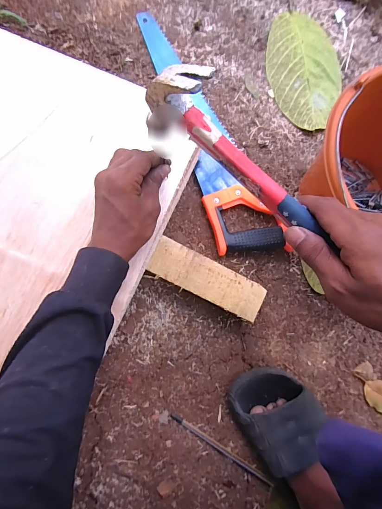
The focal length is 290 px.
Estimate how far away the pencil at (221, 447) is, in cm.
43.5
